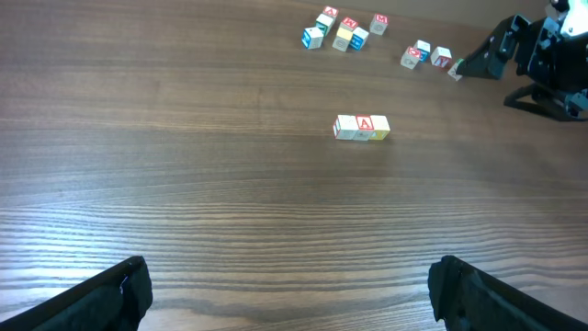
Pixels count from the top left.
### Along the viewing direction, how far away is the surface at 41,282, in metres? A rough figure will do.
Approximately 0.32 metres.

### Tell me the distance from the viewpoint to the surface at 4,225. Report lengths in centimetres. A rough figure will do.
34 centimetres from the camera.

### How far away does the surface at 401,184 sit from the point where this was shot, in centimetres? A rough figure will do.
About 48 centimetres.

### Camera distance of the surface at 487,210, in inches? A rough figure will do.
I'd estimate 19 inches.

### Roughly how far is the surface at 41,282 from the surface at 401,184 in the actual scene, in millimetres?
Estimated: 481 millimetres.

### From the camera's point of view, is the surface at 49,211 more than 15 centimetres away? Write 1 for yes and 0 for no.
1

